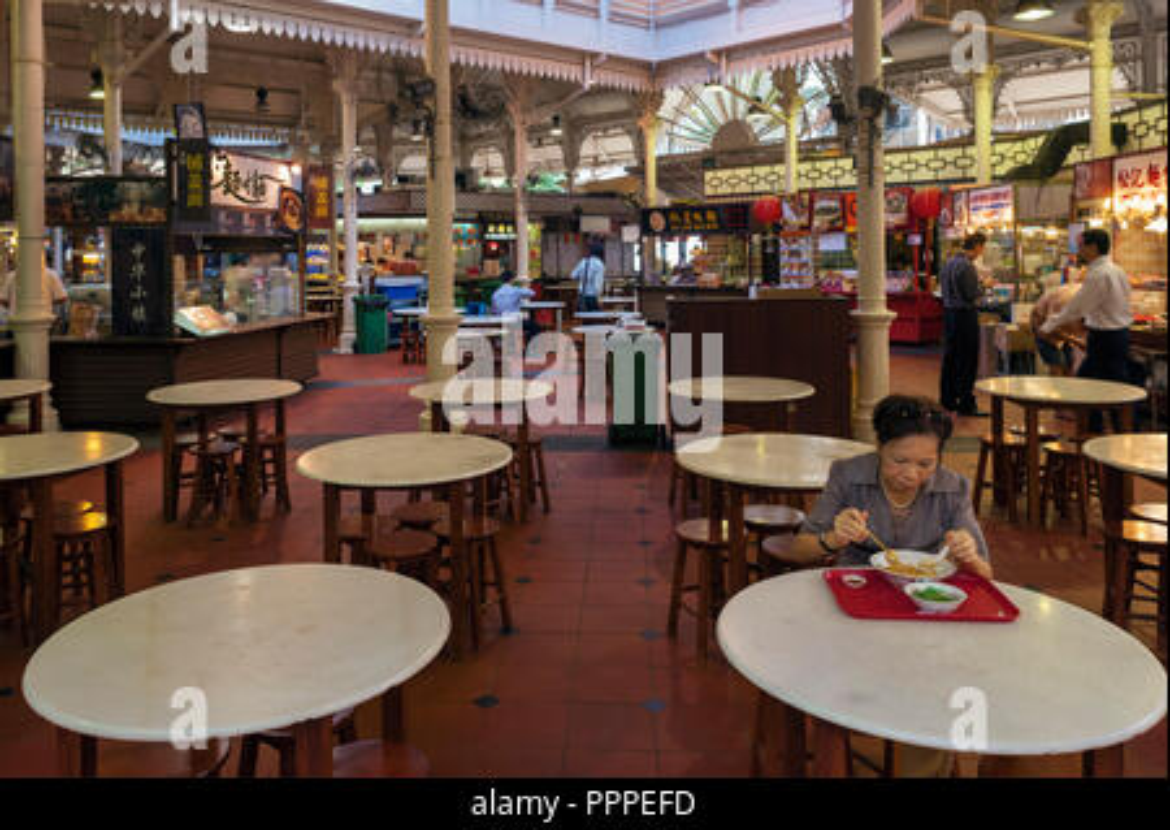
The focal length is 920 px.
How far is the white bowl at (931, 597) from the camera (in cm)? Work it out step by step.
Endpoints: (906, 595), (967, 595)
Real size: about 12.6 cm
Size in the image = 967 - 906 = 61 px
Depth = focal length * real size / size in the image = 920 * 12.6 / 61 = 190.0 cm
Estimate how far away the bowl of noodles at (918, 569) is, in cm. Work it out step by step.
Endpoints: (870, 566), (956, 566)
Real size: about 19.1 cm
Size in the image = 956 - 870 = 86 px
Depth = focal length * real size / size in the image = 920 * 19.1 / 86 = 204.3 cm
